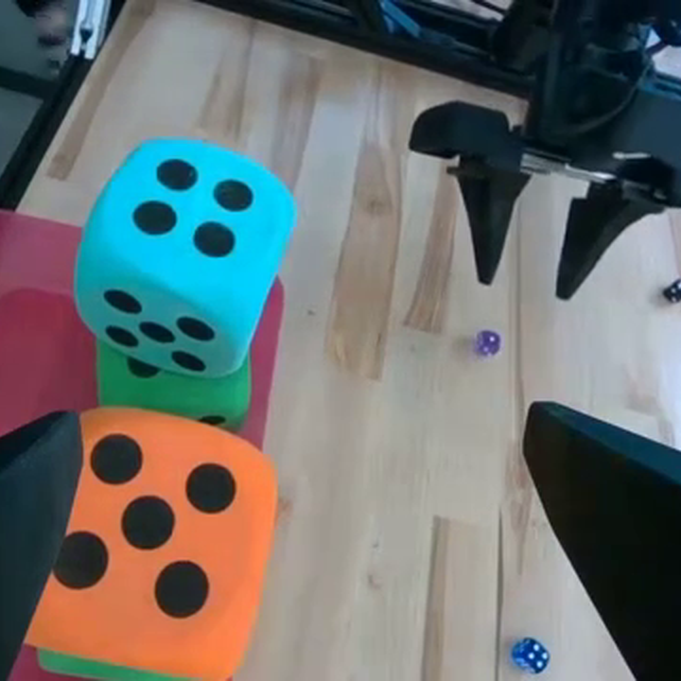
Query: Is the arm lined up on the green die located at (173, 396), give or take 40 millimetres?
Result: No.
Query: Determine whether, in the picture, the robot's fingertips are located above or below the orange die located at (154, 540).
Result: The robot's fingertips appear above the orange die located at (154, 540) in the picture.
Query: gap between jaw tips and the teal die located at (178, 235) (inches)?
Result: The gap is 6 inches.
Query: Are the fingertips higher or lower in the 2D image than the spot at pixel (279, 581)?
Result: The fingertips are higher in the 2D image.
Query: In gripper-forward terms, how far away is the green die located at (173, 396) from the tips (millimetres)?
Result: Estimated 179 millimetres.
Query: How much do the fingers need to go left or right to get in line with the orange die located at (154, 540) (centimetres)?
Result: 4 centimetres to the left to line up with the orange die located at (154, 540).
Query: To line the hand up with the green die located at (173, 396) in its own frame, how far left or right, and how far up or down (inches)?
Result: The in-plane displacement from the gripper axis to the green die located at (173, 396) amounts to 2 inches to the left and 3 inches down.
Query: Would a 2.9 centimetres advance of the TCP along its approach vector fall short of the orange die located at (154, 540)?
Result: Yes.
